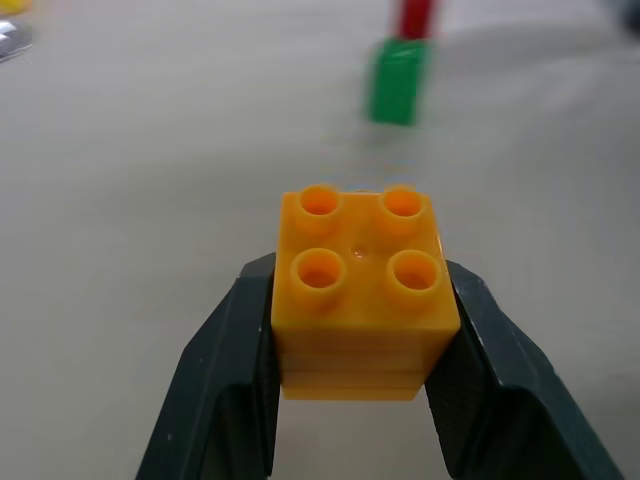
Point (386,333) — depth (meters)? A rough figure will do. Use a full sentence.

From the viewpoint of this photo, point (386,333) is 0.07 m away.

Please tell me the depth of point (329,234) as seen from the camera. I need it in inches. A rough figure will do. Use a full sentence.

In camera coordinates, point (329,234) has a depth of 3 in.

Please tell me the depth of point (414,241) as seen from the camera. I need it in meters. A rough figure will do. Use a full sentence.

From where the picture was taken, point (414,241) is about 0.08 m away.

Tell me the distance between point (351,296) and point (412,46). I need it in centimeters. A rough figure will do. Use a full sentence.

From point (351,296) to point (412,46) it is 21 cm.

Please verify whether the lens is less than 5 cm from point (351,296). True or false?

False

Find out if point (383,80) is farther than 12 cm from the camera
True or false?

True

